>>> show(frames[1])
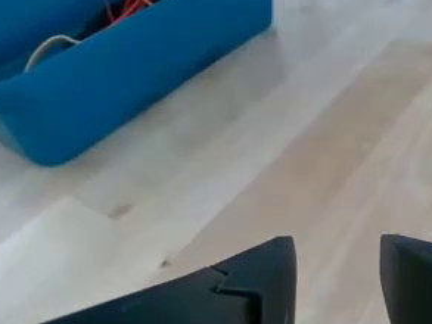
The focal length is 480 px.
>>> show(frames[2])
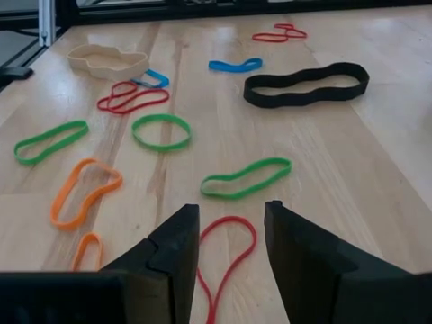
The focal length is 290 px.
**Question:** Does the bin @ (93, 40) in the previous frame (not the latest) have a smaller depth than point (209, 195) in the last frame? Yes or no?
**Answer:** no

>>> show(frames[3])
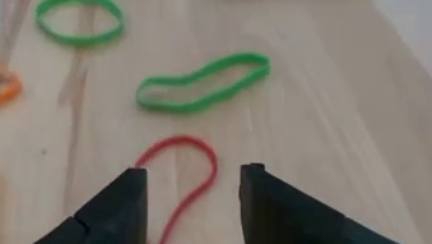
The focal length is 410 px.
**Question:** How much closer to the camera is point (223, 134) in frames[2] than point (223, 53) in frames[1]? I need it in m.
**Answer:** 0.105 m

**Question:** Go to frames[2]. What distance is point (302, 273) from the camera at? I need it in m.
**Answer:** roughly 0.073 m

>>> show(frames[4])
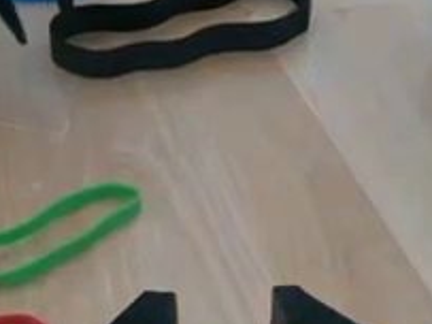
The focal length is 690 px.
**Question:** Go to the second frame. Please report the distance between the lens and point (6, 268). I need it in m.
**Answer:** roughly 0.181 m

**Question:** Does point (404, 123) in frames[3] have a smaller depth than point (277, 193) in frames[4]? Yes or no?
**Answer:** yes

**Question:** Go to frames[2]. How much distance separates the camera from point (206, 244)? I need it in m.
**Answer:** roughly 0.193 m

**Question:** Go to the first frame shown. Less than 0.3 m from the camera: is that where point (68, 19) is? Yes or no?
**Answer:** no

